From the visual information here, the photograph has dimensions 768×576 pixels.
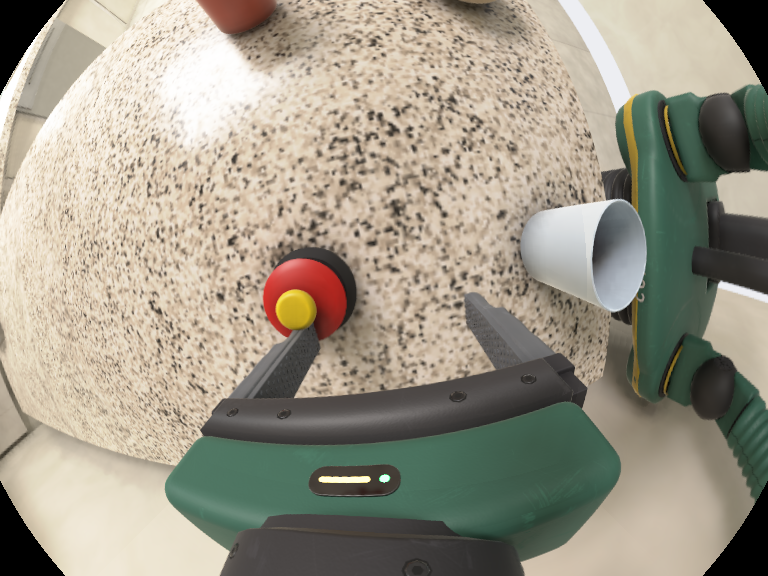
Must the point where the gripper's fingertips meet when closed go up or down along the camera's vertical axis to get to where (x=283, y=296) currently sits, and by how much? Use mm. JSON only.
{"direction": "up", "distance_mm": 20}

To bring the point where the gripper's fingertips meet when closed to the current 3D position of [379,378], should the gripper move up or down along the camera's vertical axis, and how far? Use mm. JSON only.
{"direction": "down", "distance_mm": 65}

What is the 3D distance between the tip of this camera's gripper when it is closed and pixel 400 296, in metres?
0.051

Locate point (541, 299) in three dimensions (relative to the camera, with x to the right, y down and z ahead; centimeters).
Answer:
(17.0, 1.2, 24.3)

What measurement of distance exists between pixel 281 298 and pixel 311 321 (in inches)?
0.99

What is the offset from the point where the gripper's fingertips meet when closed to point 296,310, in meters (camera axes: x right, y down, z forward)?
(-0.061, -0.010, -0.021)

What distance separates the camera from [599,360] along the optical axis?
273 millimetres

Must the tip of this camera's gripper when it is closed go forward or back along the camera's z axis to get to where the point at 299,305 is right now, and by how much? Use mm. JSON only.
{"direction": "back", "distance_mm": 22}

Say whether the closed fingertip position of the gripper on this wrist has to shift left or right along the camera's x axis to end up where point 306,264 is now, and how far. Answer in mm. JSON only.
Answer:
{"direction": "left", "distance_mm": 60}

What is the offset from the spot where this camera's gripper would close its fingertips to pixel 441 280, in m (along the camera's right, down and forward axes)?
(0.048, -0.032, 0.047)

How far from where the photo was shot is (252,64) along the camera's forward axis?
17.1 centimetres

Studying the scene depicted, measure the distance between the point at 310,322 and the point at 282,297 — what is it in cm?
2.5

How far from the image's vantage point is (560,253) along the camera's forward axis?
16.6 centimetres

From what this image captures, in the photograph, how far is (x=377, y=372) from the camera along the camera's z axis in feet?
0.803

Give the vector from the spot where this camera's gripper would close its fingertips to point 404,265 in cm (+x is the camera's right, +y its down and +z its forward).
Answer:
(1.4, -4.5, 4.2)

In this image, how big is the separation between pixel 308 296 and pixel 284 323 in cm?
2.5

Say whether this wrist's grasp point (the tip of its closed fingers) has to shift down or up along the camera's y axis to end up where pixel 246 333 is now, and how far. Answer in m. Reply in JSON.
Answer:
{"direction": "down", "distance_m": 0.020}

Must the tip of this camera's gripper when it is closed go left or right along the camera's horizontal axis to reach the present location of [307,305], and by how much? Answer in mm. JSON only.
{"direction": "left", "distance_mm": 53}

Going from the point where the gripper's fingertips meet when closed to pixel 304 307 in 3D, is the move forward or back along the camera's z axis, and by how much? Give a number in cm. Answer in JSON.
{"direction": "back", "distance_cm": 2.1}

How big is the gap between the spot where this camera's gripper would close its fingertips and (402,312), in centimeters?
5.2
